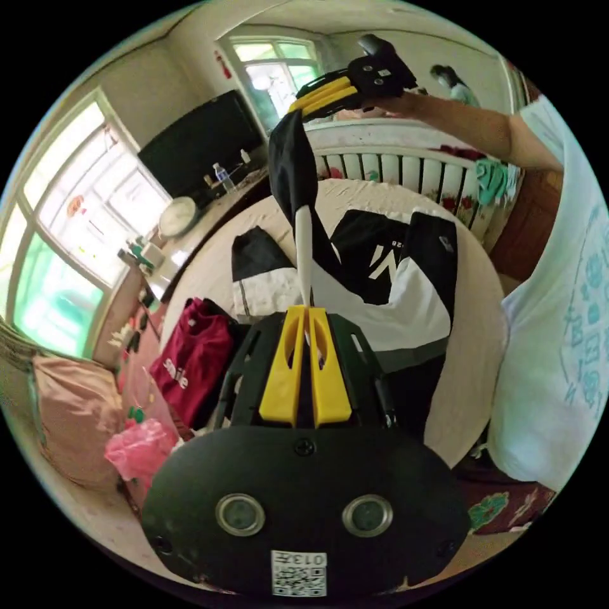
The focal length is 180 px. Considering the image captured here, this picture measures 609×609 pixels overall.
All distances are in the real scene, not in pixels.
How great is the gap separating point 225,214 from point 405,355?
3.826ft

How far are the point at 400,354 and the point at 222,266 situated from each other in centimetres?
74.2

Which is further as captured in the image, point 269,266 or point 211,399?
point 269,266

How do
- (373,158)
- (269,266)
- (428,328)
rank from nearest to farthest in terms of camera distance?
(428,328) → (269,266) → (373,158)

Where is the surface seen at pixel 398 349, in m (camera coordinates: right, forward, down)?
(0.180, 0.330, 0.080)

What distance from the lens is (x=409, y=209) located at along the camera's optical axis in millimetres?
551

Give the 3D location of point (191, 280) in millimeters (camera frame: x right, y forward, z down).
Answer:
(-588, 785, -144)

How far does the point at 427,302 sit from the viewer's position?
1.122ft

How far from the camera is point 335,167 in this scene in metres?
1.04

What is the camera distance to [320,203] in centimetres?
71.4

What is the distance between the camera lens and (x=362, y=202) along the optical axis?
641 mm

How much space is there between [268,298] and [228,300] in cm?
20.0

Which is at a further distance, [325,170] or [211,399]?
[325,170]

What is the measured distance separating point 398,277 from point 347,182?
658 mm

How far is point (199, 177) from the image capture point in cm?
106.8

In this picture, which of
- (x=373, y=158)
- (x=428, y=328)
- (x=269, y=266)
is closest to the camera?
(x=428, y=328)

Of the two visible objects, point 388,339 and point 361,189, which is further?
point 361,189

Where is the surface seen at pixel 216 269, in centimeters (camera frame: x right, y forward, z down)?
(-41.5, 73.4, -18.0)

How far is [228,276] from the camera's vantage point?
67.8 centimetres

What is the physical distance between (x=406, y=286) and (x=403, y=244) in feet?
0.49

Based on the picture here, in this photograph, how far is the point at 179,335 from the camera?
0.47 meters

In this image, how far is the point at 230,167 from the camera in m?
1.13

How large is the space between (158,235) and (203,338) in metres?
1.40
